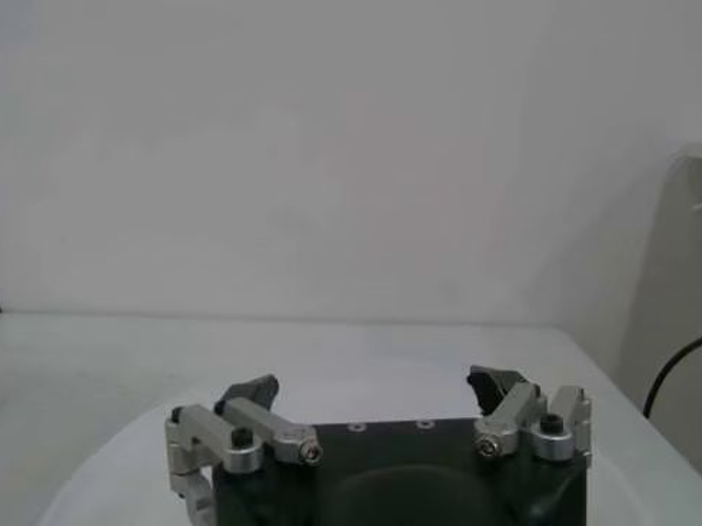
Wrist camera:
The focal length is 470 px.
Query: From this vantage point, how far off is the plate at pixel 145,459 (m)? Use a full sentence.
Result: From the lens, the plate at pixel 145,459 is about 0.288 m away.
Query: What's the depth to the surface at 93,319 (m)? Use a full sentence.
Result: The picture puts the surface at 93,319 at a depth of 0.593 m.
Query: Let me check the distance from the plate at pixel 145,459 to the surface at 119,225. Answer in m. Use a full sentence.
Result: The Euclidean distance from the plate at pixel 145,459 to the surface at 119,225 measures 0.360 m.
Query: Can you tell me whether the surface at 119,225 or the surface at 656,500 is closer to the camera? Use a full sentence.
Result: The surface at 119,225 and the surface at 656,500 differ in depth, and the closer of them is the surface at 656,500.
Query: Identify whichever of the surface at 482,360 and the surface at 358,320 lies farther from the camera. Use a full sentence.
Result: In this photo, of the surface at 482,360 and the surface at 358,320, the more distant one is the surface at 358,320.
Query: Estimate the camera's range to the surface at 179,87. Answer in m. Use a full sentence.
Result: Seen from the camera, the surface at 179,87 lies at a depth of 0.518 m.
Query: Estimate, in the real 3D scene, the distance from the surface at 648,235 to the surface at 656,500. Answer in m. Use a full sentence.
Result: The distance from the surface at 648,235 to the surface at 656,500 is 0.336 m.
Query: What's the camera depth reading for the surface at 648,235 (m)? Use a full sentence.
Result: The range from the camera to the surface at 648,235 is 0.528 m.
